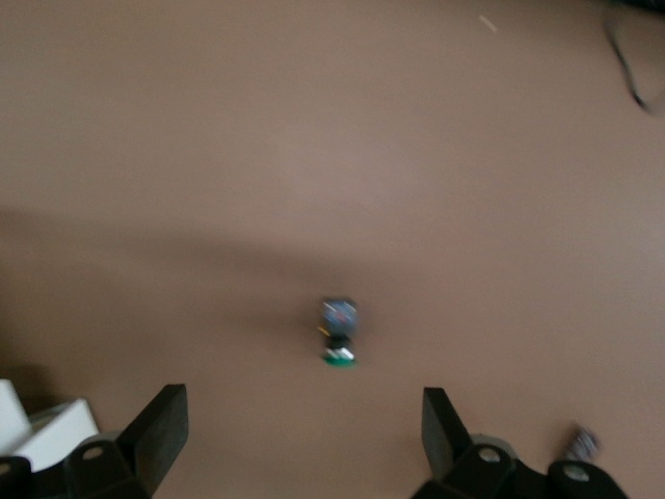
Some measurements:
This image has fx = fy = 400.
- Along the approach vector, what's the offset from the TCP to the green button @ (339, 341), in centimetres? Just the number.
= 30.8
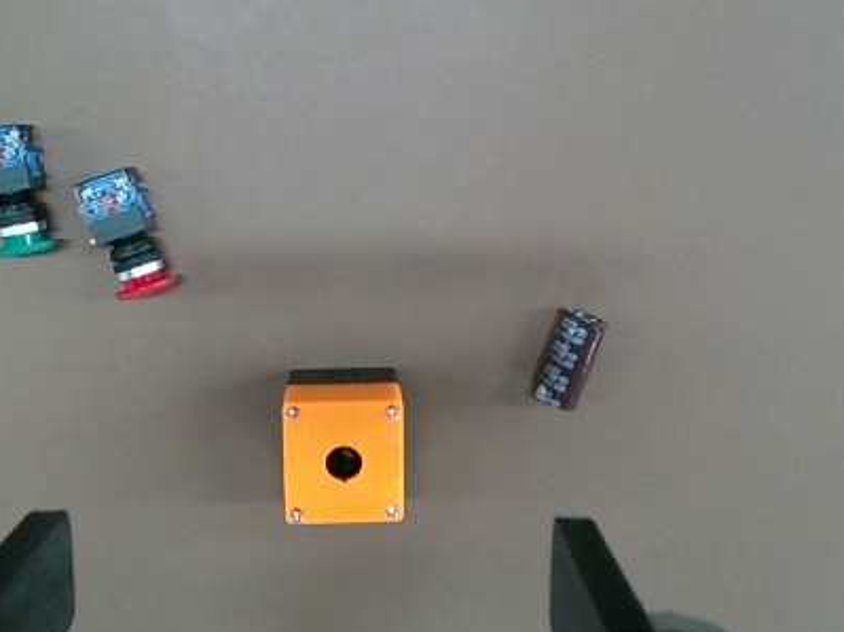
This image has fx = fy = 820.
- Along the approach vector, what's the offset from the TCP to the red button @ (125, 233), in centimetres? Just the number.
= 33.7
